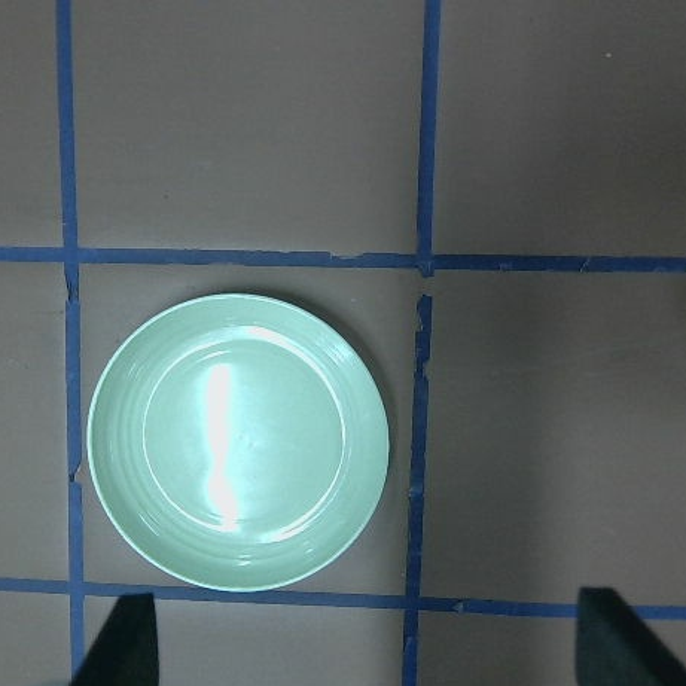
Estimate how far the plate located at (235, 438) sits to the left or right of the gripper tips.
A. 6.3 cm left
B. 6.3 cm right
A. 6.3 cm left
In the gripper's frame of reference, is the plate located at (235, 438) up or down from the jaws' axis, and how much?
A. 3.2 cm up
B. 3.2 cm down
B. 3.2 cm down
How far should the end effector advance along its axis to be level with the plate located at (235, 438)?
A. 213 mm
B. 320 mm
B. 320 mm
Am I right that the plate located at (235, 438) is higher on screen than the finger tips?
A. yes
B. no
A. yes
